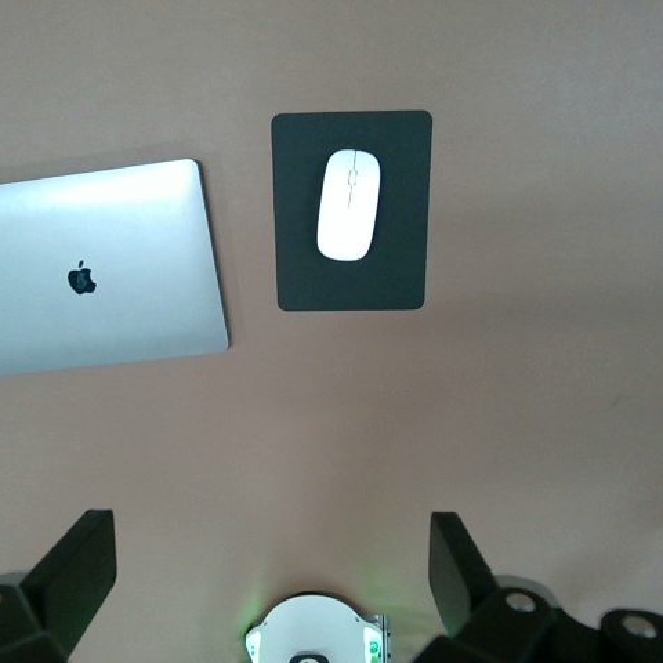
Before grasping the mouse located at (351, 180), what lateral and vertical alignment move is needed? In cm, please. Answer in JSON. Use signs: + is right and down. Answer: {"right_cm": 5.6, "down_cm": -18.6}
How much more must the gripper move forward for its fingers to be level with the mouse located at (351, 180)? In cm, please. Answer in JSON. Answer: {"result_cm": 39.0}
